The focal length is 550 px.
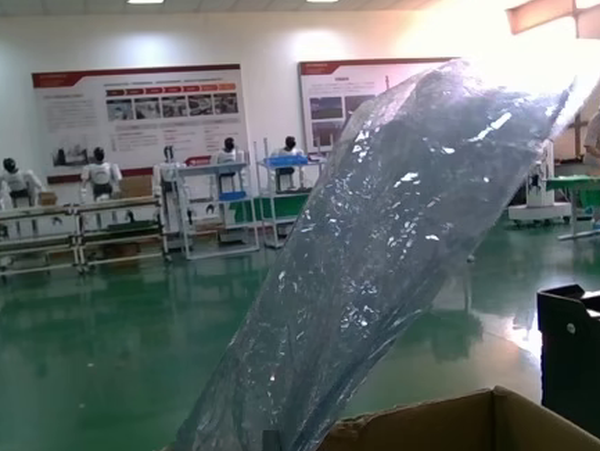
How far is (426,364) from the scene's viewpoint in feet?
9.053

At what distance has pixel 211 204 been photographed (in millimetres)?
6506

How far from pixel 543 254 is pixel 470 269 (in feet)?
2.898

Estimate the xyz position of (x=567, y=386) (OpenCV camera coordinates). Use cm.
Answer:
(28.0, 16.9, 58.2)

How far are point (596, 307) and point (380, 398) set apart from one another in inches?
74.43

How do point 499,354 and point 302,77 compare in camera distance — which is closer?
point 499,354

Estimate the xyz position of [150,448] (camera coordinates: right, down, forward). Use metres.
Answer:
(-0.575, 0.859, 2.016)

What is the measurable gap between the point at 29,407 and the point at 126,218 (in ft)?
12.974

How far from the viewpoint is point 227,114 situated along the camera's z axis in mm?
7534

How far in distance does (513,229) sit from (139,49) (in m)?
5.254

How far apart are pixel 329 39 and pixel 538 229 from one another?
3.905 metres

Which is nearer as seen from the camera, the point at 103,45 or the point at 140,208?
the point at 140,208

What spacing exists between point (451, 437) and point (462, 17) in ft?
29.704

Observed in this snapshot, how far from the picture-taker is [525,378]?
2510 millimetres

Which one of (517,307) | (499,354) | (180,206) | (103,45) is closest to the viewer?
(499,354)

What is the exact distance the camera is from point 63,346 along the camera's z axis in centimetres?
337.5

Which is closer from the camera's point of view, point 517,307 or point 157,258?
point 517,307

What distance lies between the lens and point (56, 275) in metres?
5.859

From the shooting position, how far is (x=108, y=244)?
613.7cm

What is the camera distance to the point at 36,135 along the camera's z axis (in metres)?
6.744

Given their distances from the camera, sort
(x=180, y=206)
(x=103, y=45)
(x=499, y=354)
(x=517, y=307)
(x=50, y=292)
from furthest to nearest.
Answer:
(x=103, y=45) > (x=180, y=206) > (x=50, y=292) > (x=517, y=307) > (x=499, y=354)

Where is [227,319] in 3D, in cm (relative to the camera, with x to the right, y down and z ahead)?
(-50.4, 65.9, 375.8)

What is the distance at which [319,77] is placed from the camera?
307.35 inches
